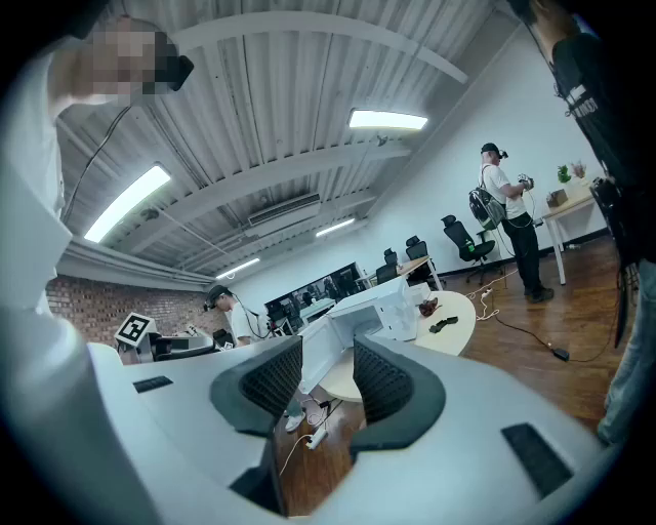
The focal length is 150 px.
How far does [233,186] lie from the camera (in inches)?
72.08

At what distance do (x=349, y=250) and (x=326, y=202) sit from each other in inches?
64.55

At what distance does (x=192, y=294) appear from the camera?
131.38 inches

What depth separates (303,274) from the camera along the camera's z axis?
4.471m

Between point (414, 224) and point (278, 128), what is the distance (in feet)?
11.066

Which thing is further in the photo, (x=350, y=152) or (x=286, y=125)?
(x=350, y=152)

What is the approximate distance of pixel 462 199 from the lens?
2116 mm

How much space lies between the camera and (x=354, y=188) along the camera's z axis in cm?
387.6

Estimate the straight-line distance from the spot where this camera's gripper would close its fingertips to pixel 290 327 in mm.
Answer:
4553

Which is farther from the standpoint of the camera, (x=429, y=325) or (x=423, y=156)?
(x=423, y=156)

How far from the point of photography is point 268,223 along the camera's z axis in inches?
115.17

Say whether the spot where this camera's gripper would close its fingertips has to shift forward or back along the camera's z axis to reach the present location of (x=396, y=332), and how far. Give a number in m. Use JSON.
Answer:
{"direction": "forward", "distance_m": 0.567}

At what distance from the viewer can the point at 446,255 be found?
291.4 centimetres

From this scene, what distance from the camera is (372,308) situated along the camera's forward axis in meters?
1.023

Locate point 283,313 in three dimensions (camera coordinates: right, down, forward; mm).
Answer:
(-1206, 1505, 4227)

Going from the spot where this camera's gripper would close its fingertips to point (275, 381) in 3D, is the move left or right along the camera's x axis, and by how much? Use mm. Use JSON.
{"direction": "left", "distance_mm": 20}

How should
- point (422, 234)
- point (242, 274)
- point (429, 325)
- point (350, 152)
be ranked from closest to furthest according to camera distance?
point (429, 325), point (350, 152), point (422, 234), point (242, 274)

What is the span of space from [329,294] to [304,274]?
0.936m

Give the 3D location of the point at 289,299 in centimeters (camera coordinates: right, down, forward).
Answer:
(-103.2, 112.5, 430.6)

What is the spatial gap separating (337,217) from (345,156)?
246.4 cm

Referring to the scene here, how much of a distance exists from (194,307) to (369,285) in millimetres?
4908

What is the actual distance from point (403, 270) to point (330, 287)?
2.403m

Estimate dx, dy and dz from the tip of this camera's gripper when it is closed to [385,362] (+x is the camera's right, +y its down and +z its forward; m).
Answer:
(0.035, -0.006, -0.045)

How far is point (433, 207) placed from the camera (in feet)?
9.051

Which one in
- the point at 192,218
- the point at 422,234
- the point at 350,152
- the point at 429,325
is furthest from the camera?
the point at 422,234

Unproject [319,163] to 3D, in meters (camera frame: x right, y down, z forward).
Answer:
(-0.094, -1.471, 2.118)
